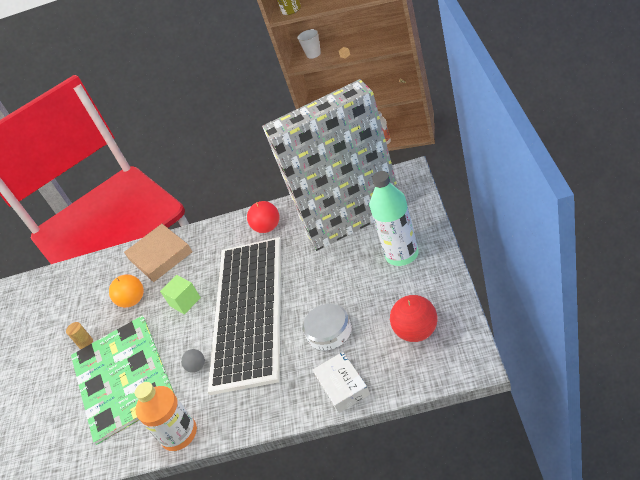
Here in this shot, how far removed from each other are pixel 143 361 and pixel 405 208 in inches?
22.63

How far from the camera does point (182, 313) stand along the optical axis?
4.602ft

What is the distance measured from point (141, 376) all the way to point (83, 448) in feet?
0.52

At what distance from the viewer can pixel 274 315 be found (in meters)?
1.31

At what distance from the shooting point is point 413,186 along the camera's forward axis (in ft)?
4.86

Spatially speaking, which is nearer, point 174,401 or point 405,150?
point 174,401

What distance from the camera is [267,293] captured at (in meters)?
1.35

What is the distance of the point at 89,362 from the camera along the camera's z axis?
4.474 feet

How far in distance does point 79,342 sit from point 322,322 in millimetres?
514

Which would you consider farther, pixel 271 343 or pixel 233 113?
pixel 233 113

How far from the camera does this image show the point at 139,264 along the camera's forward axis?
4.943 feet

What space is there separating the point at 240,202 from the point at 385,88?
772 mm

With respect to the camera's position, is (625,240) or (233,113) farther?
(233,113)

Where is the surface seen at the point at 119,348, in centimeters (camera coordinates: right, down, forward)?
(-39.5, 21.4, 136.8)

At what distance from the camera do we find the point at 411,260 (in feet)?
4.36

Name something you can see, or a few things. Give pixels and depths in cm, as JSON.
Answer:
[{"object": "box", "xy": [158, 252], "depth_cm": 151.8}, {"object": "cylinder", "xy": [79, 335], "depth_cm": 138.4}]

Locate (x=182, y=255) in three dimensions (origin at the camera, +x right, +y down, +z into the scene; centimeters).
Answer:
(-30.0, 3.4, 151.4)

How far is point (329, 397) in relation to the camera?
1138 mm
